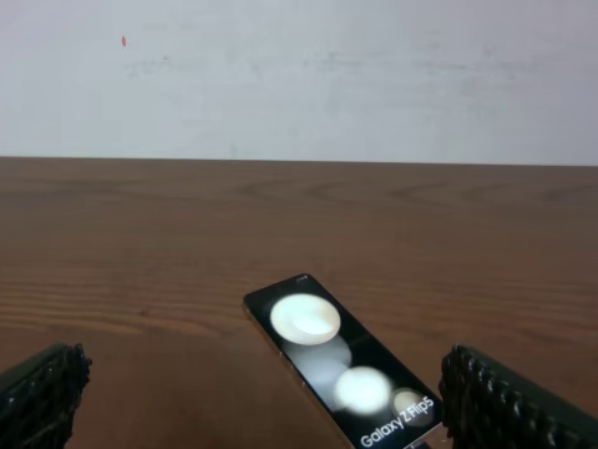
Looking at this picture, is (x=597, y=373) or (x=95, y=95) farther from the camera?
(x=95, y=95)

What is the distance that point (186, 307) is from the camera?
33.6cm

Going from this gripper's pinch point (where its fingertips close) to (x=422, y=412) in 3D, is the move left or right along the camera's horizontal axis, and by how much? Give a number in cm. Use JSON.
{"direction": "right", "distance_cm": 8.6}

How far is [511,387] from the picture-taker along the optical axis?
7.9 centimetres

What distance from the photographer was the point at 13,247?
0.39 metres

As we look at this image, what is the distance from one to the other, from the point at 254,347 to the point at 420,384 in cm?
11.9

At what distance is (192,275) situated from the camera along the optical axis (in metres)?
0.37

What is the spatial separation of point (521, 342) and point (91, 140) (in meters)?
0.58

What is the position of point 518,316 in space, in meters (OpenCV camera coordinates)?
(0.183, 0.077, 0.354)

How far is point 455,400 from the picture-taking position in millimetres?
100

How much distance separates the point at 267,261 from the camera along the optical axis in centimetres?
39.9

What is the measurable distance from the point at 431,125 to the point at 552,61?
0.17 meters

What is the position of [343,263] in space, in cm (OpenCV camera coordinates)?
(4.2, 3.8, 40.3)

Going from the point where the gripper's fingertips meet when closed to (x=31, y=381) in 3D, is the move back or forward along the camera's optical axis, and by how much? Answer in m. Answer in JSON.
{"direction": "back", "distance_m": 0.019}

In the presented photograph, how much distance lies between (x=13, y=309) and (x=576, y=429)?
0.38 meters

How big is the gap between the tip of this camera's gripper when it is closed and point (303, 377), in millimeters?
195

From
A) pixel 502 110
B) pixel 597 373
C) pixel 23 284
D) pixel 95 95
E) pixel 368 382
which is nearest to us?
pixel 368 382

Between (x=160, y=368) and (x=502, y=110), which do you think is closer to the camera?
(x=160, y=368)

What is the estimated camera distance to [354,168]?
0.60 metres

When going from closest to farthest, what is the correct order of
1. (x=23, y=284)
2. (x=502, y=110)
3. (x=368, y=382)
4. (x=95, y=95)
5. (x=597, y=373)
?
(x=368, y=382) < (x=597, y=373) < (x=23, y=284) < (x=95, y=95) < (x=502, y=110)

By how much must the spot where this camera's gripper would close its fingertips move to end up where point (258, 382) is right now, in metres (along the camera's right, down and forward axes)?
(-0.019, 0.076, 0.184)

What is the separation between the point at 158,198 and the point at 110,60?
20.5 cm

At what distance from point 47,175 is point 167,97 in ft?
0.65

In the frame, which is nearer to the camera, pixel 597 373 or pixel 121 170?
pixel 597 373

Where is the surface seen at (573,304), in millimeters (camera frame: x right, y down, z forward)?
(238, 70, 371)

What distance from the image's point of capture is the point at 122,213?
1.503ft

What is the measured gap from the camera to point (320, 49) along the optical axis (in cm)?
53.7
